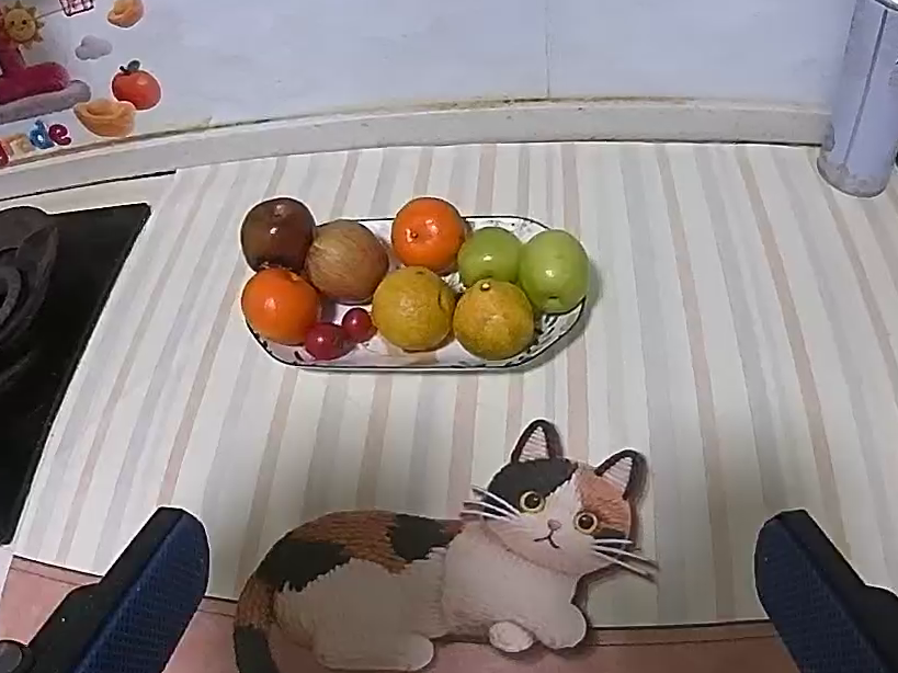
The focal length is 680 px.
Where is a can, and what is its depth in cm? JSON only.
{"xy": [878, 72], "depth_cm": 50.1}
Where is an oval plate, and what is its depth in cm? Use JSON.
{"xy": [286, 354], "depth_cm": 52.0}
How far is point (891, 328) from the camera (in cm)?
50.7
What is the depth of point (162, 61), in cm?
63.2
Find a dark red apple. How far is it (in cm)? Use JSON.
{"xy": [275, 234], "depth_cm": 53.0}
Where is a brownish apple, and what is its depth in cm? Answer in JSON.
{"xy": [347, 261], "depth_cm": 52.8}
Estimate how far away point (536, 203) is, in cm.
63.5
